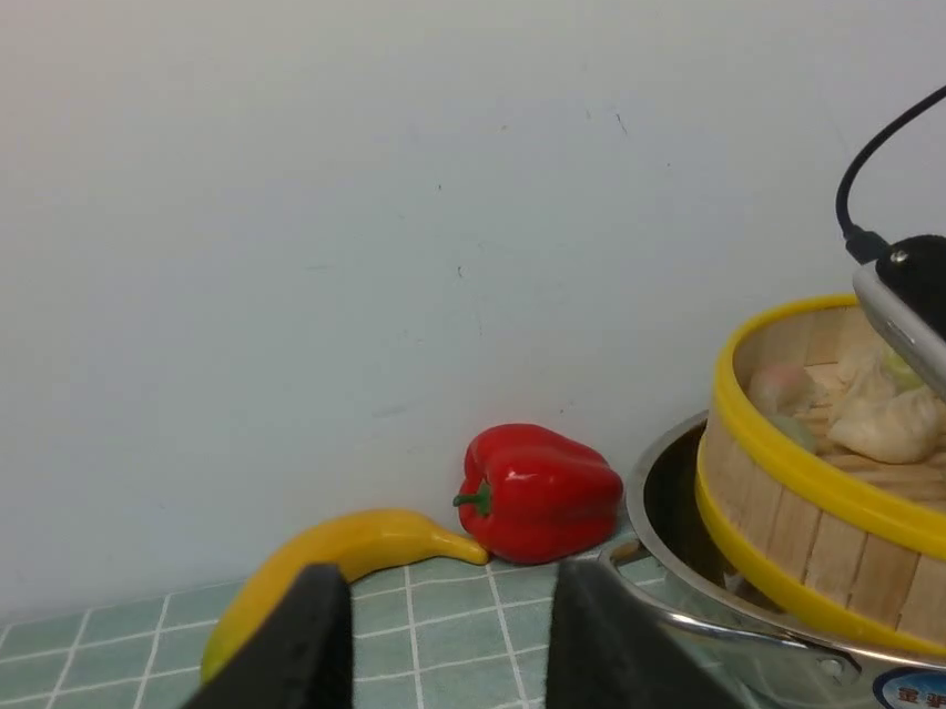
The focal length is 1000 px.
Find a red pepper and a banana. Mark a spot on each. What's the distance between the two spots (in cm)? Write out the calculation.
Red pepper: at (540, 492), depth ≈ 56.8 cm
Banana: at (367, 542), depth ≈ 61.5 cm
Gap in the image plane ≈ 10.7 cm
Depth gap = 61.5 - 56.8 = 4.7 cm
Straight-line distance = √(gap in the image plane² + depth gap²) = √(10.7² + 4.7²) = 11.7 cm
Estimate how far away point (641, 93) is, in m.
0.551
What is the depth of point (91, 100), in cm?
53.0
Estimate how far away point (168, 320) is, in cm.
58.3
